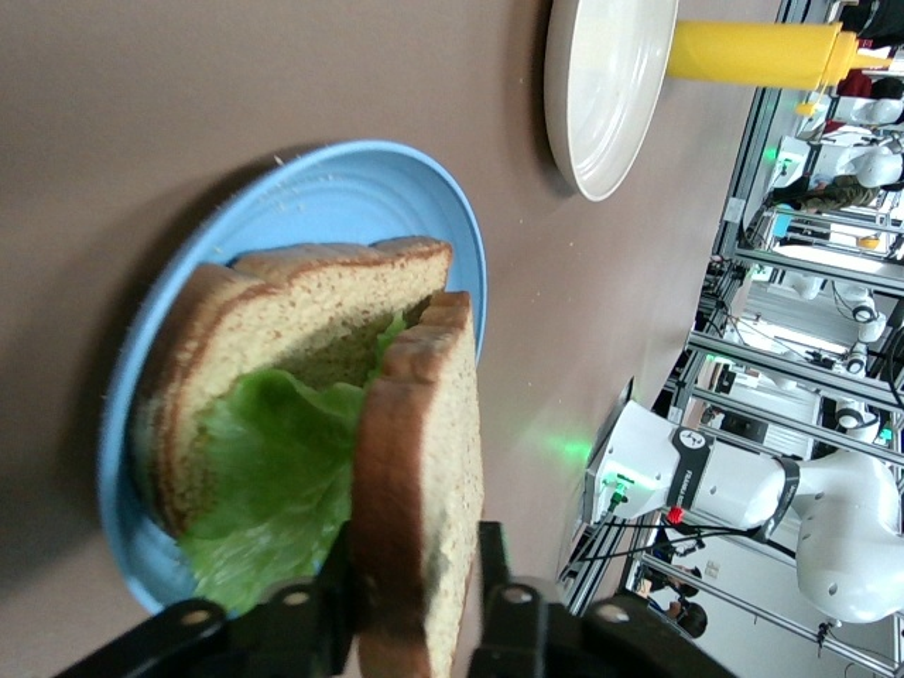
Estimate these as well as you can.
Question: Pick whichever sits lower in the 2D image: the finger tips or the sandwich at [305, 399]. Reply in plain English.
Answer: In the 2D image, the finger tips appear lower than the sandwich at [305, 399].

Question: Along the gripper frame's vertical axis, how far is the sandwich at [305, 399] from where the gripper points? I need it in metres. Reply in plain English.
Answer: The up/down move of the end effector in its own frame that lines it up with the sandwich at [305, 399] is 0.041 metres up.

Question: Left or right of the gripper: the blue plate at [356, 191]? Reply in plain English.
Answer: To center on the blue plate at [356, 191], the arm must translate left.

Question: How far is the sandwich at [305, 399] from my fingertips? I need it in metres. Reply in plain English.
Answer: The sandwich at [305, 399] lies roughly 0.065 metres from the fingertips.

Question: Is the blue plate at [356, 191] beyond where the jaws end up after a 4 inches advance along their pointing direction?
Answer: no

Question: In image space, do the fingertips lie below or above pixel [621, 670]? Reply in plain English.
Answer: The fingertips appear above pixel [621, 670] in the picture.

